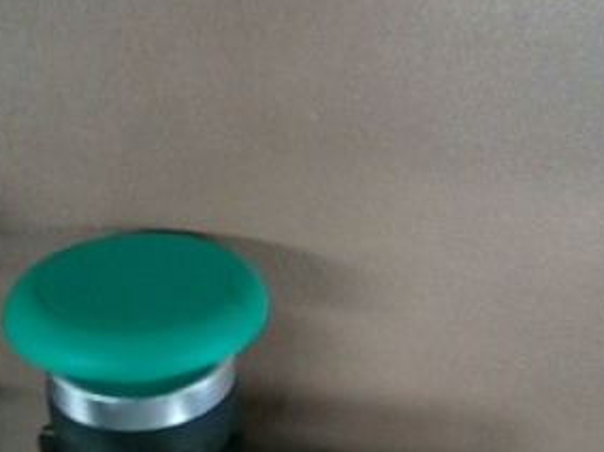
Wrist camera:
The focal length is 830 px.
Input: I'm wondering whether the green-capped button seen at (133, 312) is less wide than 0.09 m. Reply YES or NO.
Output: YES
